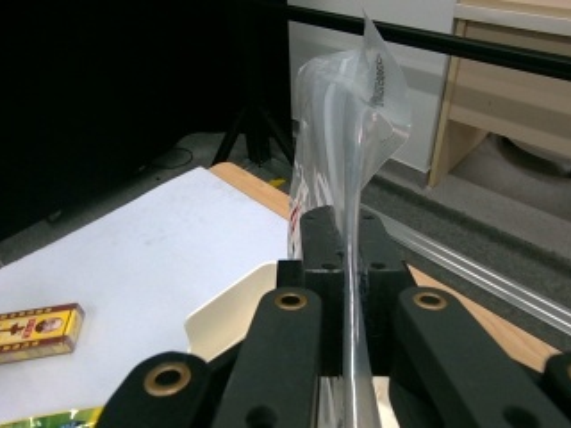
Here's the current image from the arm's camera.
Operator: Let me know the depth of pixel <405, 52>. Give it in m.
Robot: 1.374 metres
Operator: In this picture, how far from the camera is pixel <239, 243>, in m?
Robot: 0.598 metres
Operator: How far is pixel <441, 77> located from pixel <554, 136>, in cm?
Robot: 40.9 centimetres
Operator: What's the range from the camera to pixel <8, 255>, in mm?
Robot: 1540 millimetres
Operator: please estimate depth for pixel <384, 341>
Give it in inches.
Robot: 3.1 inches
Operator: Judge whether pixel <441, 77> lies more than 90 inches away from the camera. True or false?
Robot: False
